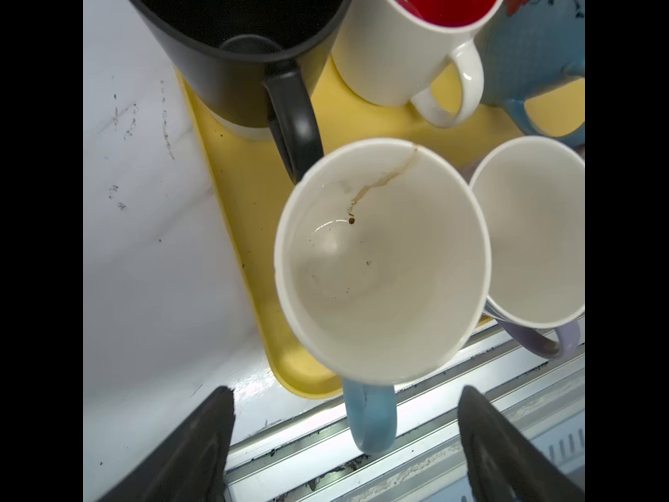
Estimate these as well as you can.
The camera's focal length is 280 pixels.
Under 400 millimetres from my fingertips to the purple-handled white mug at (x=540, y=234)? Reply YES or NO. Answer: YES
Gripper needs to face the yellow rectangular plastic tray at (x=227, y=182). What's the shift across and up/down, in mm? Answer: left by 77, up by 38
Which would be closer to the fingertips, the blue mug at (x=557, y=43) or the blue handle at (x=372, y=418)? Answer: blue handle
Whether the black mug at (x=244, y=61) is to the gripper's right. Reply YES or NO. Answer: NO
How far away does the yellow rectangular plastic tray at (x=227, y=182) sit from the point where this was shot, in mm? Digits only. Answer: 187
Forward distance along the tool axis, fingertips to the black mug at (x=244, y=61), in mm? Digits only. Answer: 54
